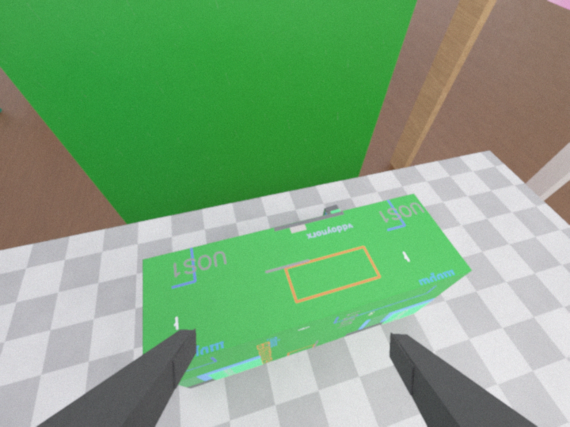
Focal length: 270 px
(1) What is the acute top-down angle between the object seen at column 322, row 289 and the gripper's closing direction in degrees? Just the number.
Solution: 18
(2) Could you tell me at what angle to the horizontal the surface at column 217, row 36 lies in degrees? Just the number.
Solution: 90
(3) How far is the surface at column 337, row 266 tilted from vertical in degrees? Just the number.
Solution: 90
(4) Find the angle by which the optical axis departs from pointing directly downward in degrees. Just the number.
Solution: 36
